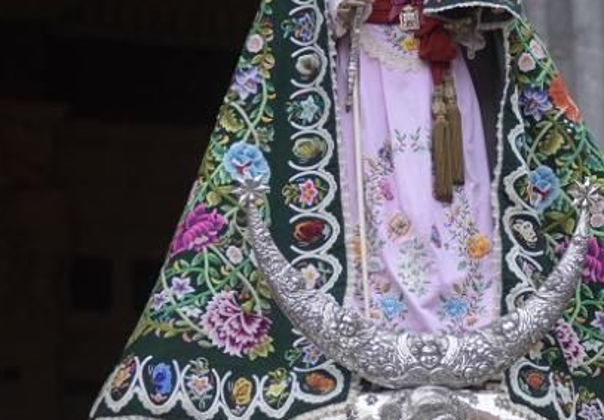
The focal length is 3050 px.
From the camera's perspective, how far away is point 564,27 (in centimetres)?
1304

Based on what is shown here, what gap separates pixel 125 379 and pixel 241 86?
113 centimetres

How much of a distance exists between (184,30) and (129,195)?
3.52 ft

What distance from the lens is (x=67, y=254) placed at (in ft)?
60.4

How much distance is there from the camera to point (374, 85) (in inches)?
403

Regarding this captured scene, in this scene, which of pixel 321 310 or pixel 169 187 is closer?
pixel 321 310

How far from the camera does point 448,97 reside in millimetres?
10210

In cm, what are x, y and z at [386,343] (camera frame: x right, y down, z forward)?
(27, 43, 975)

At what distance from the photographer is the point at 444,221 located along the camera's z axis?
33.1 ft

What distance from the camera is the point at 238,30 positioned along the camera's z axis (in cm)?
1871

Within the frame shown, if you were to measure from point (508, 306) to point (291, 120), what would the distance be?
0.95 m

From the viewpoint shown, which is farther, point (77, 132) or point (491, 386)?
point (77, 132)

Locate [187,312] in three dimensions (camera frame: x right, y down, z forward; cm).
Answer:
(-37, 33, 978)

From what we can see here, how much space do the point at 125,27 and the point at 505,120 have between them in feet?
28.1

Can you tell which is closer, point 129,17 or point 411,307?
point 411,307

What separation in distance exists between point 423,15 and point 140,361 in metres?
1.54

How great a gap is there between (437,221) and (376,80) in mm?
537

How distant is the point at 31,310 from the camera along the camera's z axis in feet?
59.6

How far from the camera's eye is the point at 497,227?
1016cm

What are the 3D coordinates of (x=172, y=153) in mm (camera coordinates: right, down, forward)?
(-791, -346, 18705)

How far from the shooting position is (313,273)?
996 cm
